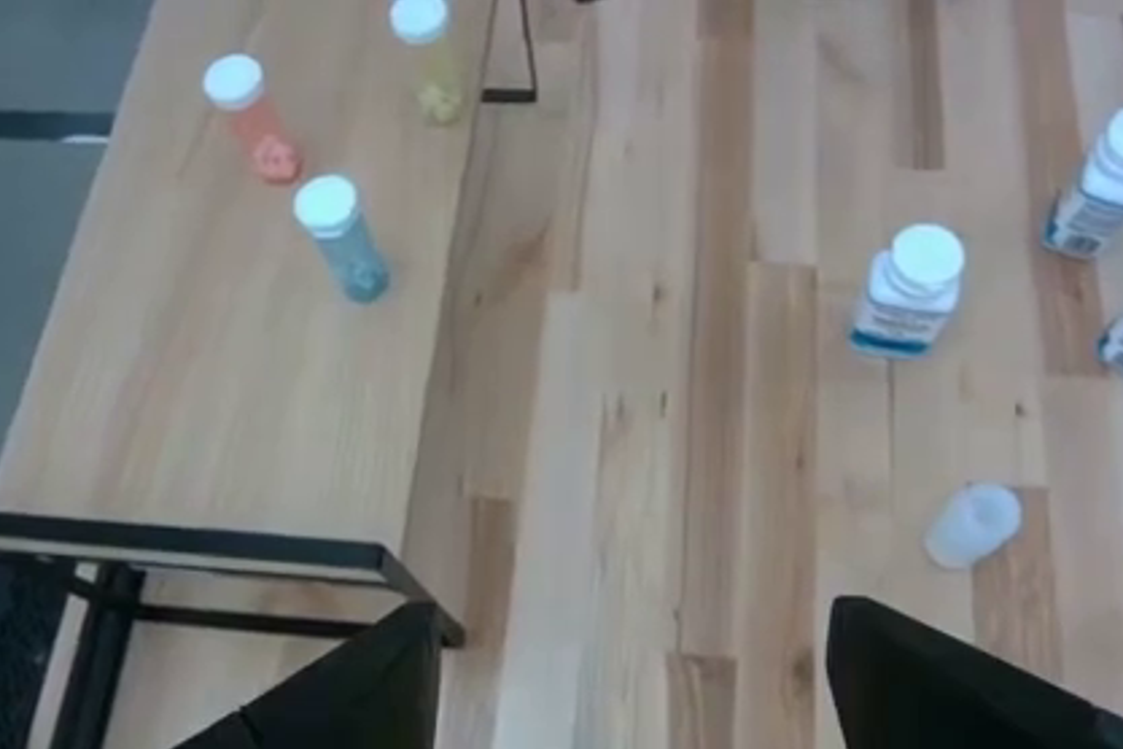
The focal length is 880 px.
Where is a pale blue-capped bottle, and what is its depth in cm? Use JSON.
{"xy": [324, 200], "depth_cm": 36.2}
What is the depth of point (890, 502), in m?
0.515
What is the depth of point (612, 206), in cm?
60.1
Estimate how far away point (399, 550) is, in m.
0.372
